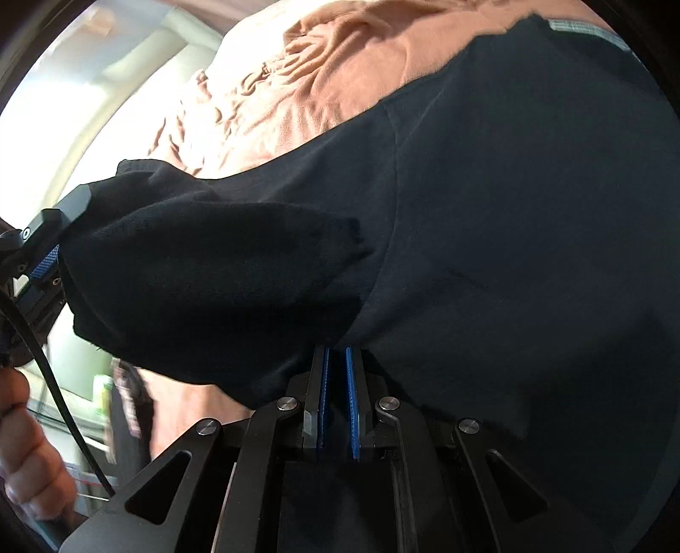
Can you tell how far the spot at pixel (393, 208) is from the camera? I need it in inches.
5.1 inches
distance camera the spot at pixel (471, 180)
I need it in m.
0.106 metres
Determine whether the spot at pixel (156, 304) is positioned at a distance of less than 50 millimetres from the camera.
no
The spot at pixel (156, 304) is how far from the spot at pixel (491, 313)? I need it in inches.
5.4 inches
